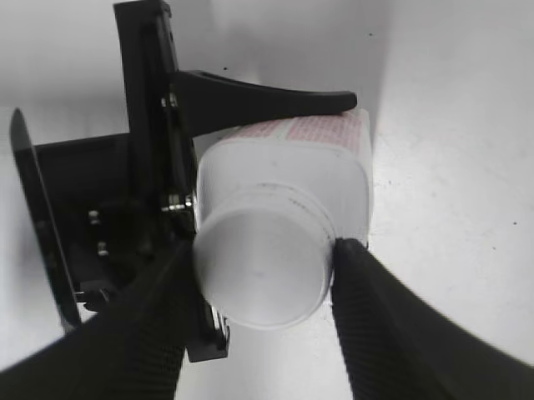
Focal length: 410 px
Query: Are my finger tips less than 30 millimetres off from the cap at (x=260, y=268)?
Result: yes
